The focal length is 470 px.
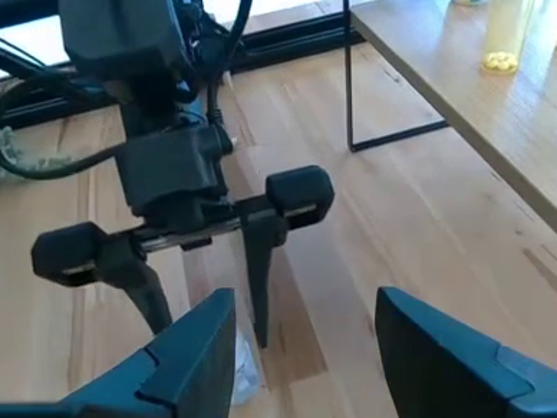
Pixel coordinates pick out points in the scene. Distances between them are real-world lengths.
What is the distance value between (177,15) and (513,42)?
197 mm

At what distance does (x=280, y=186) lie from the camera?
0.981 ft

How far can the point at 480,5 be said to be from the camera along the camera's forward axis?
1.196 feet

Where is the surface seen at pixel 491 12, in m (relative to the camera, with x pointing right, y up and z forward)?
(0.125, 0.116, 0.278)

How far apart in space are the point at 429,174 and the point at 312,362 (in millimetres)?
226

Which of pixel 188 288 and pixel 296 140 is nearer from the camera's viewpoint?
pixel 188 288

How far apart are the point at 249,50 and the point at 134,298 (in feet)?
1.510

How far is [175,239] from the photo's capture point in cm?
28.3

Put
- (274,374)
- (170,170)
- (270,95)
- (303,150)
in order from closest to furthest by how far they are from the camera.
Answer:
(170,170), (274,374), (303,150), (270,95)

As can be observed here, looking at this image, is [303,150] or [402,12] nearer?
[402,12]

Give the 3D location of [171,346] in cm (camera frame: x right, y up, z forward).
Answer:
(-1.7, -2.2, 7.3)

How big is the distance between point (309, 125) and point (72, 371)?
13.68 inches

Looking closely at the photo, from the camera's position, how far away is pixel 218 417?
0.083 m

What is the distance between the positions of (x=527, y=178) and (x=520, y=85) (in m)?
0.086

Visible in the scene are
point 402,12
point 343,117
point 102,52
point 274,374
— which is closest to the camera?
point 102,52

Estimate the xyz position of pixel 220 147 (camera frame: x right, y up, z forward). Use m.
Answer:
(-0.036, 0.038, 0.285)

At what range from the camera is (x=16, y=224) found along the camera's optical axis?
47.1 cm

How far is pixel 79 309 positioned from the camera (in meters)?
0.382

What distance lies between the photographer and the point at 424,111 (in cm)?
52.8

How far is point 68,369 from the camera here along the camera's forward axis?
0.342m

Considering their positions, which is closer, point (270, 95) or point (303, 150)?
point (303, 150)

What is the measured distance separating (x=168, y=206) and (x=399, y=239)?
211 mm

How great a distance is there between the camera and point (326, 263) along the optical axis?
0.387 m
